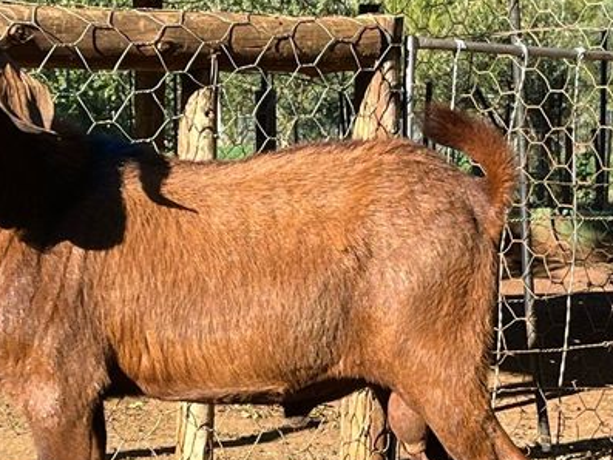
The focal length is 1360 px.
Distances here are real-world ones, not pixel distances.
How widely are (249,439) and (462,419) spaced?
3773 mm

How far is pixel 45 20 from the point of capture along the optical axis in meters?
5.08

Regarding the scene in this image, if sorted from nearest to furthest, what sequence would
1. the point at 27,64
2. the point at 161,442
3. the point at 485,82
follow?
the point at 27,64 < the point at 161,442 < the point at 485,82

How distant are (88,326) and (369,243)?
950 mm

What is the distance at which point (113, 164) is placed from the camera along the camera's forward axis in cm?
461

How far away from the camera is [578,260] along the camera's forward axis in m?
17.3

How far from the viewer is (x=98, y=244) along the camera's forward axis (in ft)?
14.5

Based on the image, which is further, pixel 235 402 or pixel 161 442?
pixel 161 442

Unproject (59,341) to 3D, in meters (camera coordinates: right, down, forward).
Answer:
(-0.79, 0.36, 4.30)

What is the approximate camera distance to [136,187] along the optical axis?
4.56 m

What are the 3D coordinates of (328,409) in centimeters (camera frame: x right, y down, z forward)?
(14, 117, 882)

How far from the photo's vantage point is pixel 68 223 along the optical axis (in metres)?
4.43

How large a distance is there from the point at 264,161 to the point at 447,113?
0.65 meters

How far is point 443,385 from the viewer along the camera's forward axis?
4381 millimetres

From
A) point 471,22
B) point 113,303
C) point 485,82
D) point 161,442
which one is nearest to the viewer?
point 113,303

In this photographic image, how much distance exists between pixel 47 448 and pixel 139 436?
378 centimetres

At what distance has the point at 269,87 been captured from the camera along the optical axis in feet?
27.9

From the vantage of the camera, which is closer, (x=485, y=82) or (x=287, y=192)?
(x=287, y=192)

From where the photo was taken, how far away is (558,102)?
2316 cm

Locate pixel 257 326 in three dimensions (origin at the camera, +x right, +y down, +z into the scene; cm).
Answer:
(-16, 31, 441)

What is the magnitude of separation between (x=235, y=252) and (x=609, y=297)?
32.5 feet

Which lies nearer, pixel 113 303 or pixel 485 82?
pixel 113 303

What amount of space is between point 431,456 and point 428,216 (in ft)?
3.04
